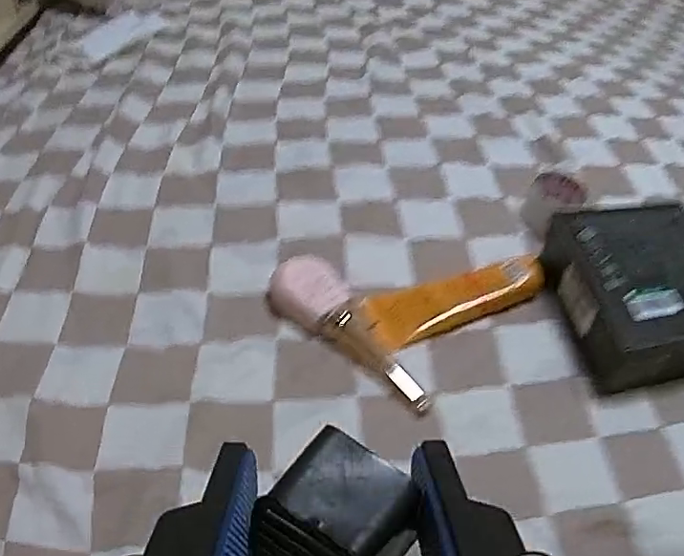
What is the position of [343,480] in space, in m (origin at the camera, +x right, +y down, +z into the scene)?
(0.000, 0.036, 0.102)

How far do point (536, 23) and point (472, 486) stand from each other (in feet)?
2.03

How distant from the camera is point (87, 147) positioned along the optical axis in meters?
0.41

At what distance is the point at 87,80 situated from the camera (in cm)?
50.6

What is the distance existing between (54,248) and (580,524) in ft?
1.07

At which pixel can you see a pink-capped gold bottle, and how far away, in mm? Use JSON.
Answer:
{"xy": [324, 306], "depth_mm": 296}

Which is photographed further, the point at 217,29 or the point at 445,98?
the point at 217,29

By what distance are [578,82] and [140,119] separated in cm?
41.6

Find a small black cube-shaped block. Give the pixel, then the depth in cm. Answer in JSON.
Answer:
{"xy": [334, 530], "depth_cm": 9.4}

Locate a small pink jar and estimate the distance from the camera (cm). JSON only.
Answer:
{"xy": [554, 189], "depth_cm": 36.8}

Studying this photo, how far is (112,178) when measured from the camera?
1.263 feet

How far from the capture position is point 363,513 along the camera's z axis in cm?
9.7

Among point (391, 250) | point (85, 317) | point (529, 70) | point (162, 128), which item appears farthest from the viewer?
point (529, 70)

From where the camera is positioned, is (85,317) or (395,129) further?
(395,129)

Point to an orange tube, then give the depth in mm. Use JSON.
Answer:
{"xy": [458, 295], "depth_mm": 317}

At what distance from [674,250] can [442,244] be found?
142 millimetres

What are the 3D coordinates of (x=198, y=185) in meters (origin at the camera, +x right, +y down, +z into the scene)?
(-0.097, -0.063, 0.386)

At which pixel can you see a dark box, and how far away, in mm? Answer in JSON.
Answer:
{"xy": [650, 295], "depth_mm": 274}

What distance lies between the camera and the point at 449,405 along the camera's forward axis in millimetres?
275

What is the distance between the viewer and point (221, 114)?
45.6 cm

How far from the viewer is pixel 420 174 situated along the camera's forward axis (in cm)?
41.0

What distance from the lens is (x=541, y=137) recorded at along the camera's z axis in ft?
1.49
